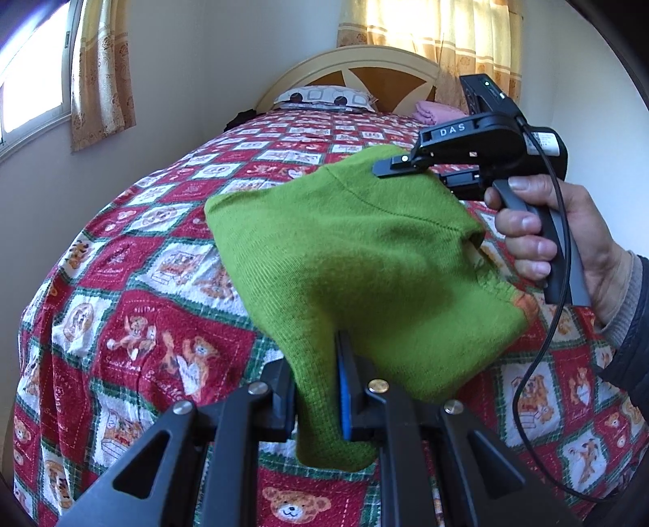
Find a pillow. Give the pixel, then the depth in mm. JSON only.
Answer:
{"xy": [324, 97], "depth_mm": 1185}

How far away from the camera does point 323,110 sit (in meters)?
1.221

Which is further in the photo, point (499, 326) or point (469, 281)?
point (469, 281)

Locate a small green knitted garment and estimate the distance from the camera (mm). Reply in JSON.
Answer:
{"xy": [357, 259], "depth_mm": 140}

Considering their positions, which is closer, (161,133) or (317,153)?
(317,153)

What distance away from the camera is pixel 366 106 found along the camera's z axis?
115.5cm

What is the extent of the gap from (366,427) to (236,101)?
209.3cm

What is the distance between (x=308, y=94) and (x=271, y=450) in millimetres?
1607

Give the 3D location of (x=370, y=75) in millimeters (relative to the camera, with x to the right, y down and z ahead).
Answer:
(372, -1401, 1277)

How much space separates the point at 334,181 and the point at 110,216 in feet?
1.216

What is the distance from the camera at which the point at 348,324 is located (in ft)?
0.415

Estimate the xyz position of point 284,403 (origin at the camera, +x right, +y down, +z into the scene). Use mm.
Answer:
(-11, 41, 73)

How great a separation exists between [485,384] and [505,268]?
0.173m

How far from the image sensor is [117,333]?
16.1cm

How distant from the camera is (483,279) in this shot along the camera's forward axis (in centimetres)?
16.1

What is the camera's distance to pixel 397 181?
0.205 metres

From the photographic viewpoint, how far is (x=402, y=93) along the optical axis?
4.344 ft

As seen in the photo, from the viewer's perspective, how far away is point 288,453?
11.9 cm

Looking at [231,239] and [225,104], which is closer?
[231,239]
